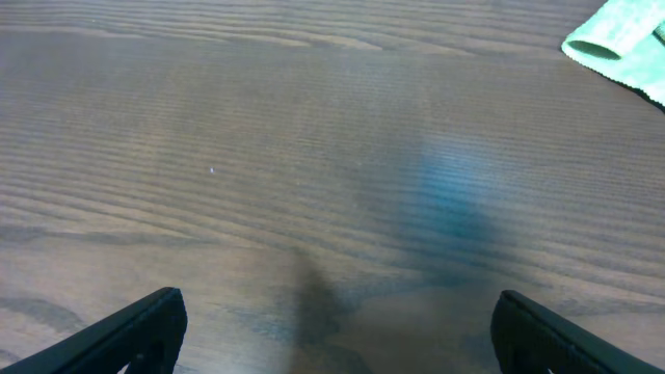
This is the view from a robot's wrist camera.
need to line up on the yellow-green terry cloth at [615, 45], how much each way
20.5 cm to the right and 5.8 cm up
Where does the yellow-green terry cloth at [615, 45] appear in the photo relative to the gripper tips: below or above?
Above
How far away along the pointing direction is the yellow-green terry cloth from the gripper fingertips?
About 19.4 cm
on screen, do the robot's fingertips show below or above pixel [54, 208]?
Below
